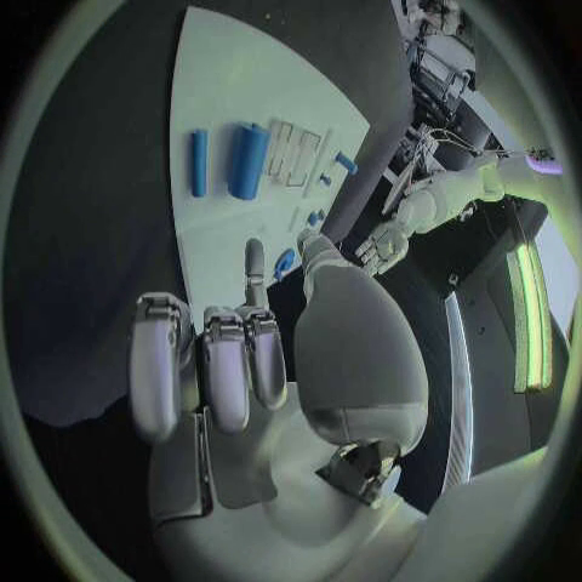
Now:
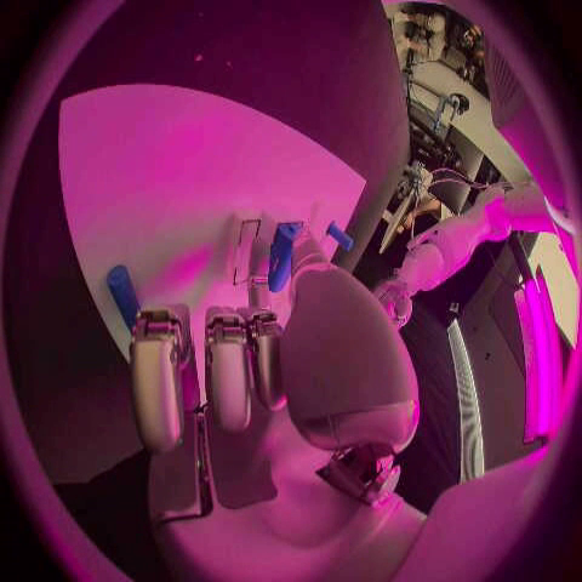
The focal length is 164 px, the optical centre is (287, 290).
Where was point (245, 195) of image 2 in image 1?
[285, 106]
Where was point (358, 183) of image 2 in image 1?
[364, 125]
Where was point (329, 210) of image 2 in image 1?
[340, 138]
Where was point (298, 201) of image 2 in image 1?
[318, 124]
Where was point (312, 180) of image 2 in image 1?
[328, 109]
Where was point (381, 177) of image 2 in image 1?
[384, 127]
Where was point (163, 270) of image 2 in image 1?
[225, 143]
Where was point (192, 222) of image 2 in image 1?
[251, 113]
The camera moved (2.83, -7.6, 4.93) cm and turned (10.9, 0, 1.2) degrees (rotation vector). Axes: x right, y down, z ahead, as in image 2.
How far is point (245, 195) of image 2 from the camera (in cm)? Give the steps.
In image 1: (285, 106)
Lens distortion: too large to triangulate
Depth by eye ~ 12.0 cm
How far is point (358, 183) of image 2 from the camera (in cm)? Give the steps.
In image 1: (364, 125)
Lens distortion: too large to triangulate
Depth by eye ~ 26.0 cm
